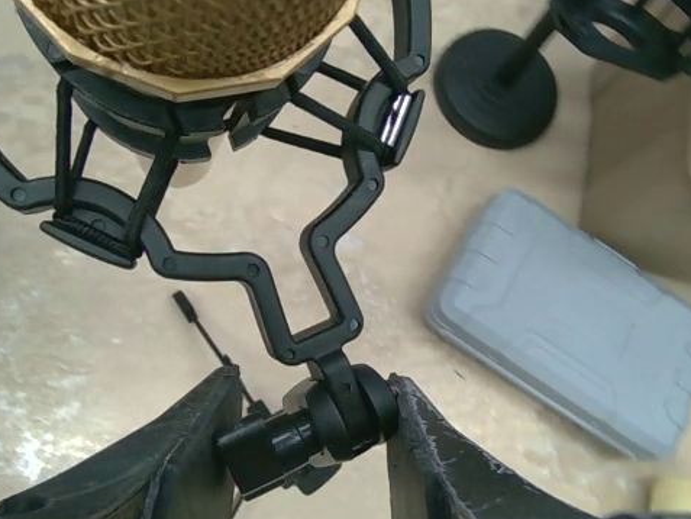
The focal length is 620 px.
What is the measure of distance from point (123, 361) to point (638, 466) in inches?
14.86

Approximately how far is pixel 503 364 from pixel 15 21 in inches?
17.02

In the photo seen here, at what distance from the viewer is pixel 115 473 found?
8.3 cm

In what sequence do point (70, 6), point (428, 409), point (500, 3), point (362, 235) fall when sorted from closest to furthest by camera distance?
point (70, 6) → point (428, 409) → point (362, 235) → point (500, 3)

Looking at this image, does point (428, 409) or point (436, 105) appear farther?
point (436, 105)

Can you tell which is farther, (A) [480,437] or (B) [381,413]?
(A) [480,437]

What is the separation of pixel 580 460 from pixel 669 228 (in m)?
0.177

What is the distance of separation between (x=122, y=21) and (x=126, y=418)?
1.146 ft

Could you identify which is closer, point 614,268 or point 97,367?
point 97,367

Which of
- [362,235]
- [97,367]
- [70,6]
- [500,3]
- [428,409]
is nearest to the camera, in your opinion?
[70,6]

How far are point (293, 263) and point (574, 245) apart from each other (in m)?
0.202

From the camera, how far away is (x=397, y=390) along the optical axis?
124 mm

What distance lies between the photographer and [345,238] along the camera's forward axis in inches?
18.22

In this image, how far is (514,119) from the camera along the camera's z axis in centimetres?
51.0

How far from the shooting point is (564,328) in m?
0.424

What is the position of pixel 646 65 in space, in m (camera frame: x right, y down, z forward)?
(0.162, -0.103, 0.335)

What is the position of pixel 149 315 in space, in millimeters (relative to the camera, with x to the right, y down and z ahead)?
(-131, 38, 417)

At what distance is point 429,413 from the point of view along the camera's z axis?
4.41 inches

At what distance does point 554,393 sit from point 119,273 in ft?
1.004

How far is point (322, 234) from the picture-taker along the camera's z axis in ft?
0.426

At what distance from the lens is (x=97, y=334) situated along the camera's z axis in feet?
1.333

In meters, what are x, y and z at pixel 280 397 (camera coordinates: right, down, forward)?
(-0.044, 0.094, 0.418)

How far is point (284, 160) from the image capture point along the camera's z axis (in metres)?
0.472
